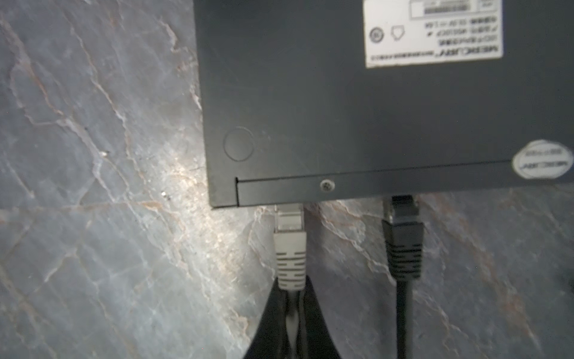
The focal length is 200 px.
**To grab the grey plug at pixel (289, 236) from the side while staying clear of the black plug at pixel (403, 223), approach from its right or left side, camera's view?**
left

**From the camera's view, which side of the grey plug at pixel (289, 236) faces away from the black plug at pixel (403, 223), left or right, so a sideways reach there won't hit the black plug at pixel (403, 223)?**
left

